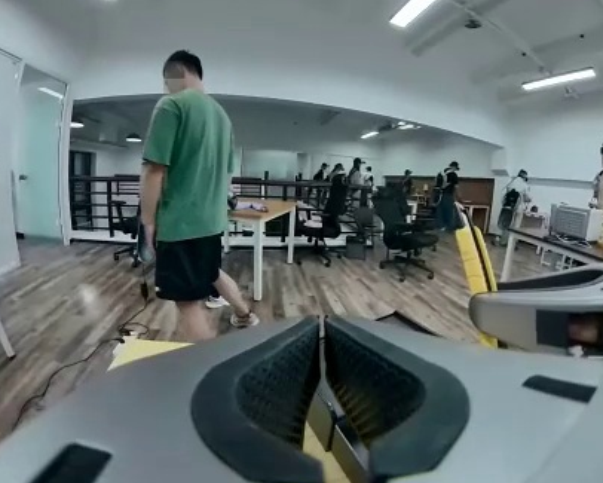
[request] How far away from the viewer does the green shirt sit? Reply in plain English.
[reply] Along the camera's viewing axis, the green shirt is 0.82m out.
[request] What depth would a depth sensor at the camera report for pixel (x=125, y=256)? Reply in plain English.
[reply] In camera coordinates, pixel (x=125, y=256) has a depth of 2.56m.
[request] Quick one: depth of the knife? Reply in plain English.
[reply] I can't find the knife in this picture.
